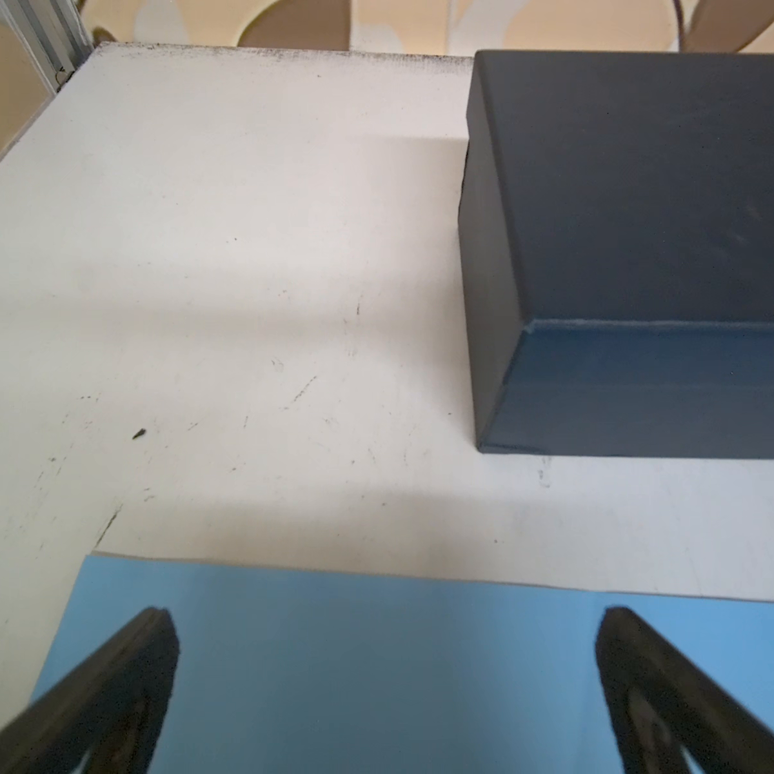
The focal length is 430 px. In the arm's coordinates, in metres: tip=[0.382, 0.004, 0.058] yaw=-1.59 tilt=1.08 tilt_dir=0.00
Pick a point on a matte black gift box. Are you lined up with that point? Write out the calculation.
Matte black gift box: at (728, 280)
Going straight down, the gripper lands at: (394, 659)
Gap right in the image ≈ 0.091 m
Gap up in the image ≈ 0.072 m
Image right, in the arm's axes = (cos(yaw), sin(yaw)) = (cos(-1.59), sin(-1.59)) = (-0.019, -1.000)
Image up, in the arm's axes = (-sin(yaw), cos(yaw)) = (1.000, -0.019)
Move = gap right × image right + gap up × image up = 0.091 × (-0.019, -1.000) + 0.072 × (1.000, -0.019) = (0.070, -0.092) m
Target = tip + move = (0.382, 0.004) + (0.070, -0.092) = (0.452, -0.088) m
Length of the move = √(0.070² + (-0.092)²) = 0.116 m
Lined up (within 0.02 m)? 0.116 ≥ 0.02, so no
